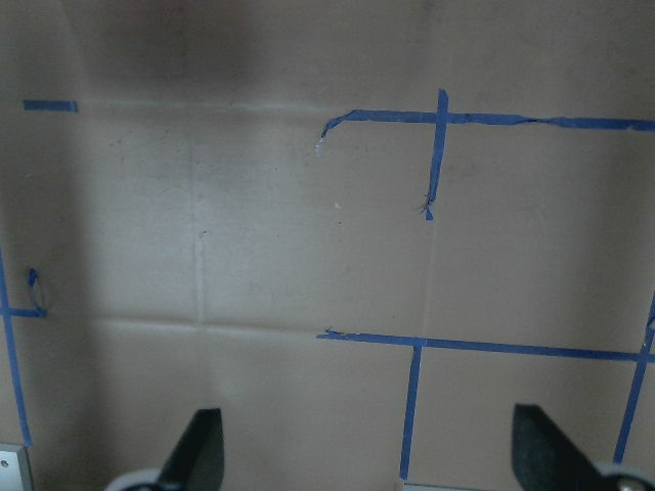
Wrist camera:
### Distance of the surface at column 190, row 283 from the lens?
0.504 m

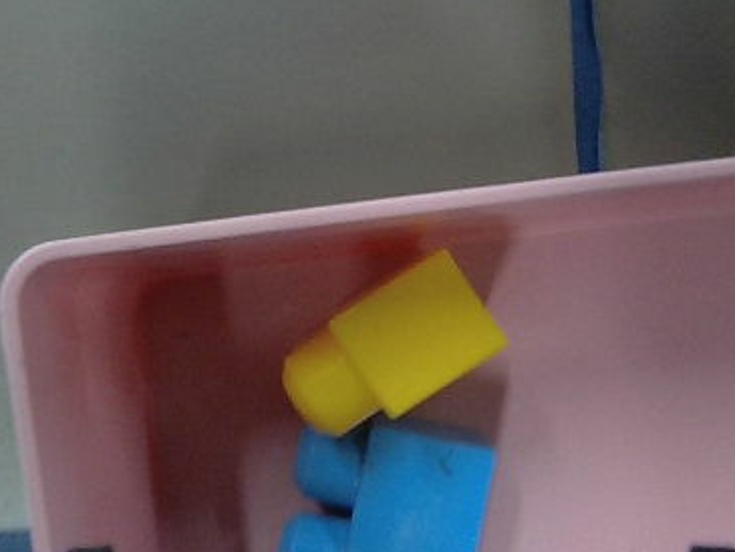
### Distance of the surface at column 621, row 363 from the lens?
0.317 m

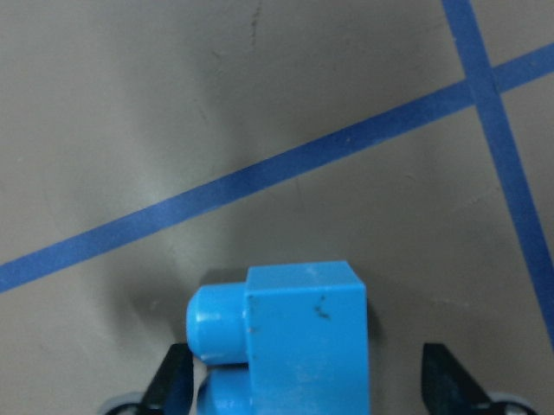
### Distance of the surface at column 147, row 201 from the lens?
0.149 m

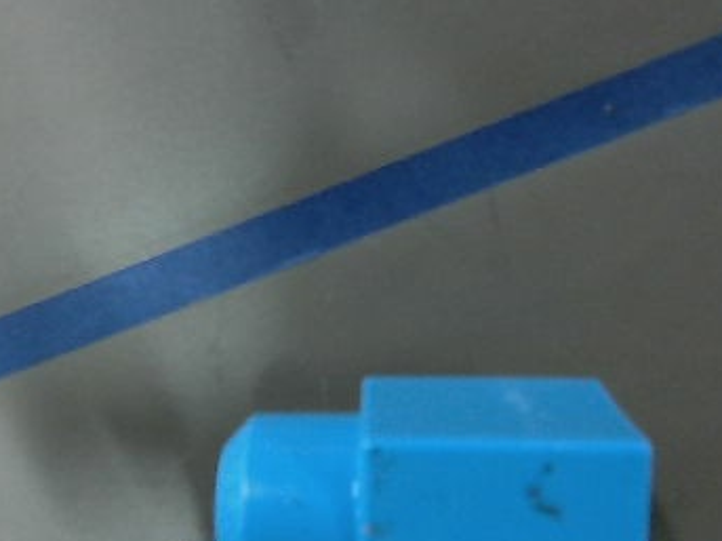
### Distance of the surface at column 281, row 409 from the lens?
0.183 m

